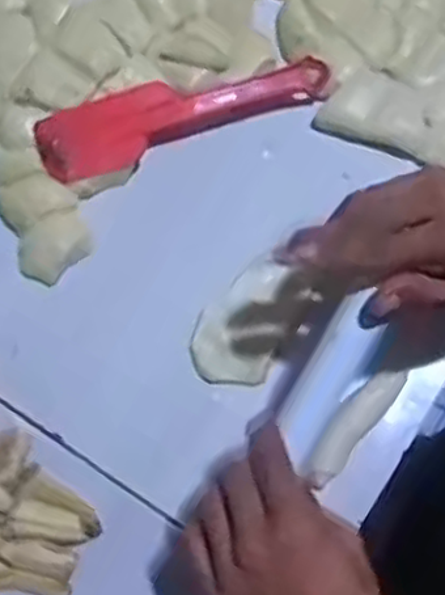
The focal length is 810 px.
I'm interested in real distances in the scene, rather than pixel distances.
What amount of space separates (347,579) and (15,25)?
16.94 inches

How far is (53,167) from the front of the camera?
0.543 m

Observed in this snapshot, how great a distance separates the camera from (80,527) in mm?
494

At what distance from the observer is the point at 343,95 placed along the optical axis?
563 millimetres

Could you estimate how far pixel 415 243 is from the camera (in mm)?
415

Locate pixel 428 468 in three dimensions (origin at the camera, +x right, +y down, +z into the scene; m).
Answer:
(0.129, 0.107, 0.500)

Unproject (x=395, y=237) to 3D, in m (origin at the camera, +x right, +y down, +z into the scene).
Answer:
(0.090, -0.031, 0.417)

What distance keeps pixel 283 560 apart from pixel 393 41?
0.368 metres

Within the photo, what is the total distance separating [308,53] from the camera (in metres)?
0.574

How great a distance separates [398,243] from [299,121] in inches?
8.94

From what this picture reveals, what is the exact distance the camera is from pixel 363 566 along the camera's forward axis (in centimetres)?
40.0

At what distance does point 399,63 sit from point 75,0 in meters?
0.232

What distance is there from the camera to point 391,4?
22.63 inches

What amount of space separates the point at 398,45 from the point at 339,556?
35.6 cm

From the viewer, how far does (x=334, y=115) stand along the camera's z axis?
562mm

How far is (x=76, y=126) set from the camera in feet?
1.771

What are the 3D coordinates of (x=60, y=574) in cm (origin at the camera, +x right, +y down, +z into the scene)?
(-9.8, 16.9, 49.3)

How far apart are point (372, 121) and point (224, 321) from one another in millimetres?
174
